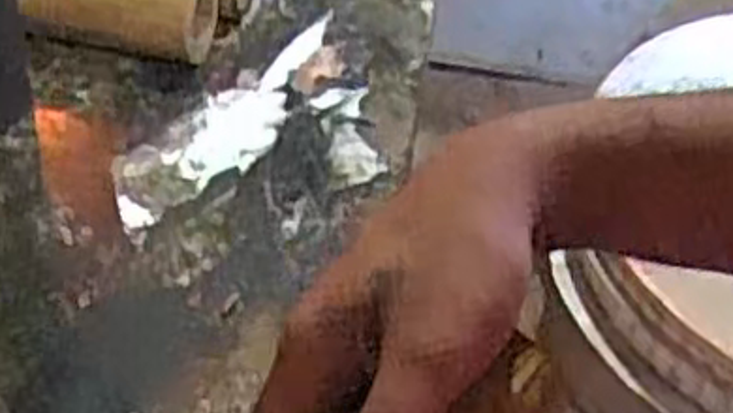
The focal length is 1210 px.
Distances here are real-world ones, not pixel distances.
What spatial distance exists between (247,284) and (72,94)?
187 mm

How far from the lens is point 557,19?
4.143 ft

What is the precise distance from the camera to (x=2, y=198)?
2.050ft

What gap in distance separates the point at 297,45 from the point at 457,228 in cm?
38.2

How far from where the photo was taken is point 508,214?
0.379 metres

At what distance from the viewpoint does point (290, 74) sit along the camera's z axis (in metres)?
0.717

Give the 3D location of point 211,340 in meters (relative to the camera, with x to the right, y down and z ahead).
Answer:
(-0.071, 0.062, 0.555)

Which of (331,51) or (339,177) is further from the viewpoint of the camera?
(331,51)

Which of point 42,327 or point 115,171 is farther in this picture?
point 115,171

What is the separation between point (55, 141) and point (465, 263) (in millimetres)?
352

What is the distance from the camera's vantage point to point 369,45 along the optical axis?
0.739 meters

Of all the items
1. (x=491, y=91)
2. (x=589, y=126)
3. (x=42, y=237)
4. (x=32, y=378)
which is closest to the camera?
(x=589, y=126)

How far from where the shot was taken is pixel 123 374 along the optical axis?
53.8 cm

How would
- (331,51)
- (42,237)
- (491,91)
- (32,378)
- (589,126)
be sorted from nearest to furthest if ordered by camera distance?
1. (589,126)
2. (32,378)
3. (42,237)
4. (331,51)
5. (491,91)

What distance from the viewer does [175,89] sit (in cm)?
70.3

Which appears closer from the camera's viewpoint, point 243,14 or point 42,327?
point 42,327

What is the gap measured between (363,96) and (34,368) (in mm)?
261

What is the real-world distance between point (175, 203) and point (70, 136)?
0.266 feet

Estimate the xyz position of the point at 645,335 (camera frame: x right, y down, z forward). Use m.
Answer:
(0.153, 0.071, 0.665)

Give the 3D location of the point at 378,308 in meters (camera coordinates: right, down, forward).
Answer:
(0.004, 0.031, 0.369)

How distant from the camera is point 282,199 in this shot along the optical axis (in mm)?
632

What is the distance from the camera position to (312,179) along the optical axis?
644 millimetres

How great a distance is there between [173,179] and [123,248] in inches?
2.37
